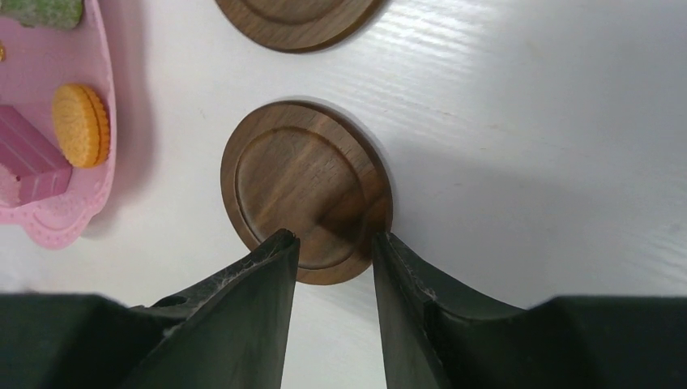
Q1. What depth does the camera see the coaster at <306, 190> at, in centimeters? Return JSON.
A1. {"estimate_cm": 15.8}

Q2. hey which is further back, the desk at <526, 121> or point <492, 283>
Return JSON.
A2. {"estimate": "point <492, 283>"}

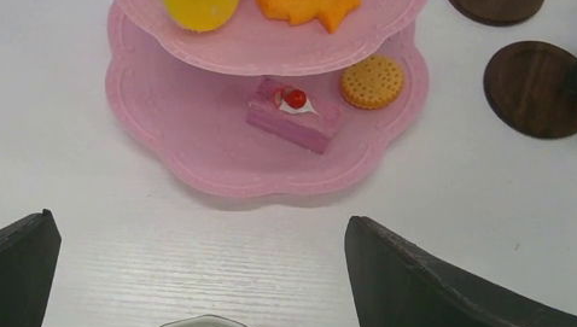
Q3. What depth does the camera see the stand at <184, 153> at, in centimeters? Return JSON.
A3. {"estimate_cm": 39.5}

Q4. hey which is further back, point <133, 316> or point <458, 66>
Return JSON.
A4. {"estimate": "point <458, 66>"}

